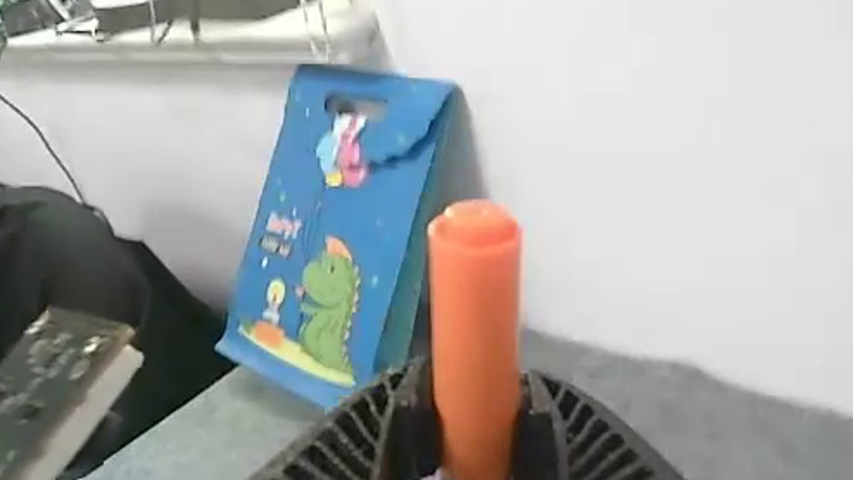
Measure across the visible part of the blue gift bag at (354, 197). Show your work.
Actual size ≈ 26.8 cm
Endpoints: (300, 394), (389, 75)
Size in the image = sqrt((389 - 300)^2 + (394 - 75)^2) = 331 px
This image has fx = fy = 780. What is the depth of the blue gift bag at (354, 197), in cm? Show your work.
Distance from the camera = focal length * actual size / size in the image = 780 * 26.8 / 331 = 63.2 cm
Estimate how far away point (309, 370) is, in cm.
63.1
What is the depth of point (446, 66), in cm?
59.1
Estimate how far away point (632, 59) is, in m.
0.495
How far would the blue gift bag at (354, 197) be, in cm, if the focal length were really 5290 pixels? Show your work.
Distance from the camera = focal length * actual size / size in the image = 5290 * 26.8 / 331 = 428.3 cm
